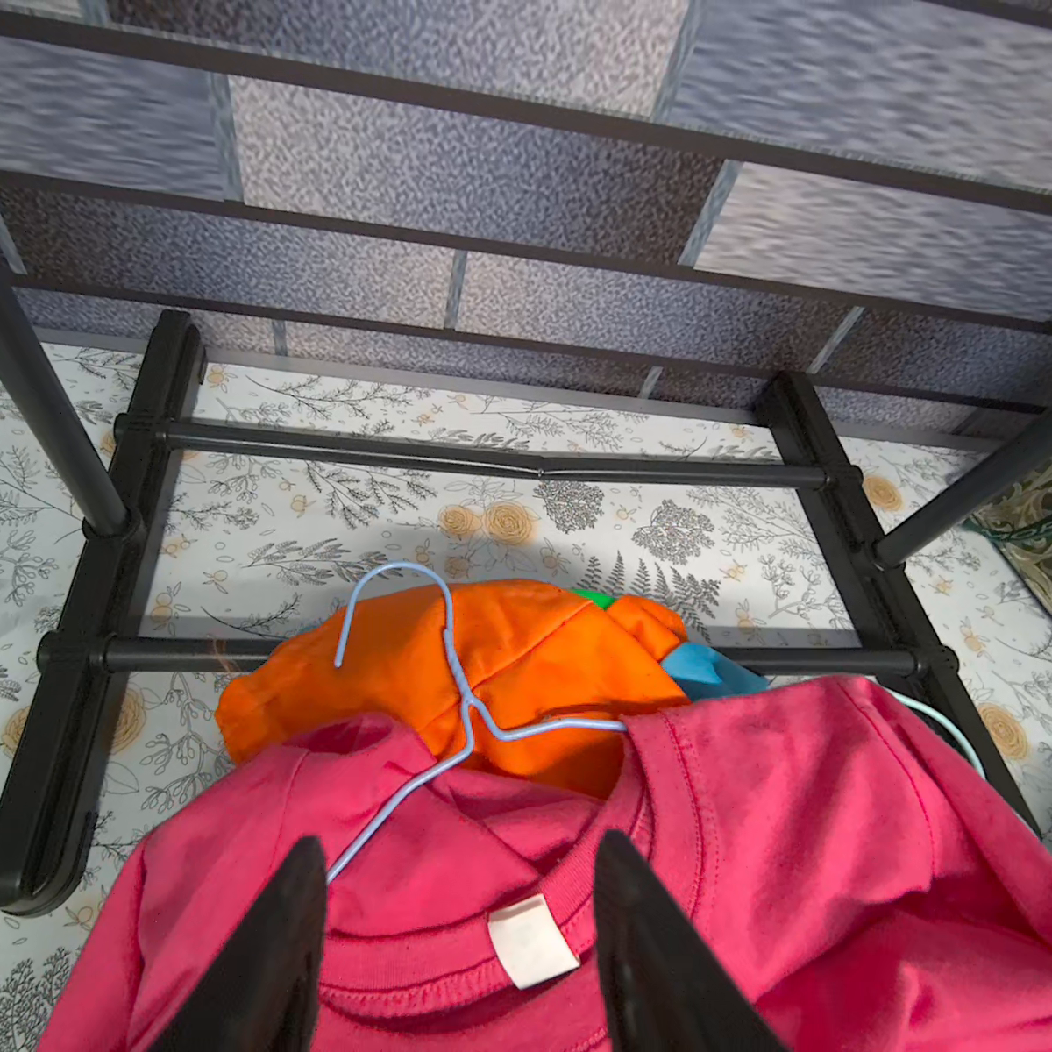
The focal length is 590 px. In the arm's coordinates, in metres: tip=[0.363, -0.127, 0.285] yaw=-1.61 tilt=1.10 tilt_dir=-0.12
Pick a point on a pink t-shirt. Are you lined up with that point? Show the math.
Pink t-shirt: at (786, 866)
Spot straight below the gripper: (383, 925)
Error right in the picture ≈ 0.158 m
Error up in the picture ≈ 0.019 m
Picture right, in the arm's axes = (cos(yaw), sin(yaw)) = (cos(-1.61), sin(-1.61)) = (-0.039, -0.999)
Picture up, in the arm's axes = (-sin(yaw), cos(yaw)) = (0.999, -0.039)
Move = error right × picture right + error up × picture up = 0.158 × (-0.039, -0.999) + 0.019 × (0.999, -0.039) = (0.013, -0.159) m
Goal = tip + move = (0.363, -0.127) + (0.013, -0.159) = (0.376, -0.286) m
Distance to move = √(0.013² + (-0.159)²) = 0.160 m
Lined up (within 0.02 m)? 0.160 ≥ 0.02, so no
